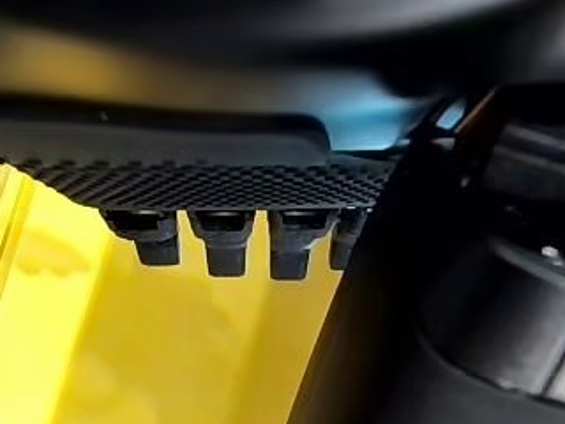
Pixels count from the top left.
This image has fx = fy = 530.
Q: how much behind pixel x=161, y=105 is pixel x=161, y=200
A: The gap is 39 mm.
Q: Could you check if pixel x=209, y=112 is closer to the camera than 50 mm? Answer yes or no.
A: no
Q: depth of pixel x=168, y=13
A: Roughly 51 mm.
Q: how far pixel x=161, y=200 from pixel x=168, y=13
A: roughly 52 mm
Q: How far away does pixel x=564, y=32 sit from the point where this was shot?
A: I'd estimate 49 mm.
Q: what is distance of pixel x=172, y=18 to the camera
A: Maybe 51 mm.
